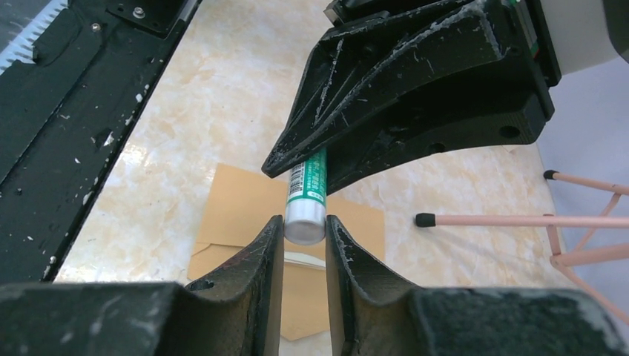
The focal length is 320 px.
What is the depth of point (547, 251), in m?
0.54
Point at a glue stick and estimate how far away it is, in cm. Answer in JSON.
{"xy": [304, 224], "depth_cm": 13.9}
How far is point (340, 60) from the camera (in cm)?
16.0
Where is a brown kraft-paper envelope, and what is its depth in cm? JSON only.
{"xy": [248, 196], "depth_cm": 35.9}
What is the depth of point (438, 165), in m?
0.52
